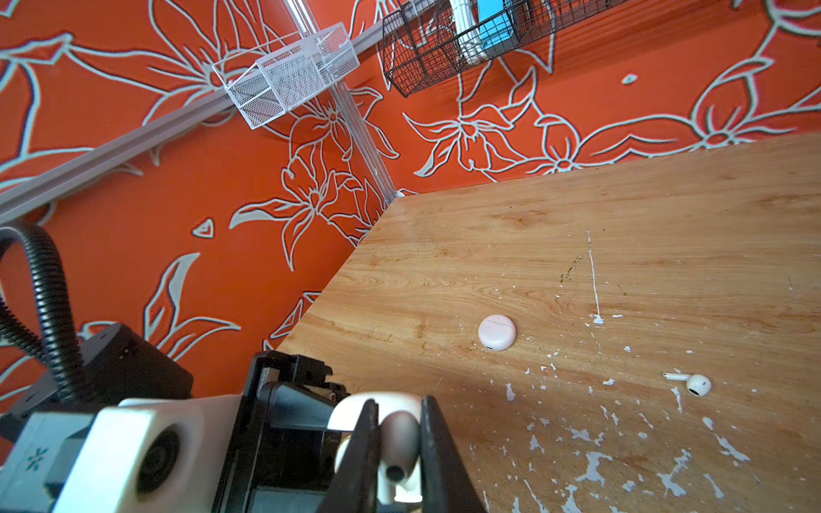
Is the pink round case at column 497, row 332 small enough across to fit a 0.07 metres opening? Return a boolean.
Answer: True
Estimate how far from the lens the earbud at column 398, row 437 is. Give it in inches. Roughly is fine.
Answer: 3 inches.
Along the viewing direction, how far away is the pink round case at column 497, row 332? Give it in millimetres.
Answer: 389 millimetres.
